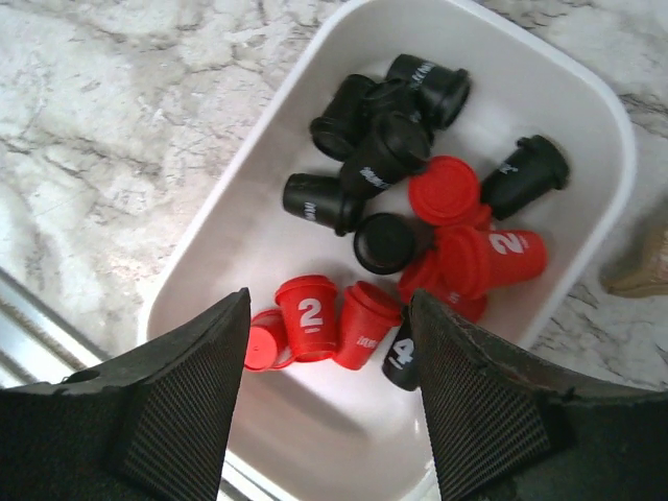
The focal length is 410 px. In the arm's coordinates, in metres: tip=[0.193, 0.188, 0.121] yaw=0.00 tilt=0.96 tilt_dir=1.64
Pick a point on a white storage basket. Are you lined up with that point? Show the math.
White storage basket: at (611, 119)
Spot straight below the gripper: (341, 295)
Error right in the image ≈ 0.127 m
Error up in the image ≈ 0.081 m
Image right, in the arm's axes = (cos(yaw), sin(yaw)) = (cos(0.00), sin(0.00)) = (1.000, 0.000)
Image up, in the arm's axes = (-sin(yaw), cos(yaw)) = (0.000, 1.000)
Move = error right × image right + error up × image up = 0.127 × (1.000, 0.000) + 0.081 × (0.000, 1.000) = (0.127, 0.081) m
Goal = tip + move = (0.193, 0.188) + (0.127, 0.081) = (0.320, 0.269) m
Distance to move = √(0.127² + 0.081²) = 0.151 m
Lined up (within 0.02 m)? 0.151 ≥ 0.02, so no
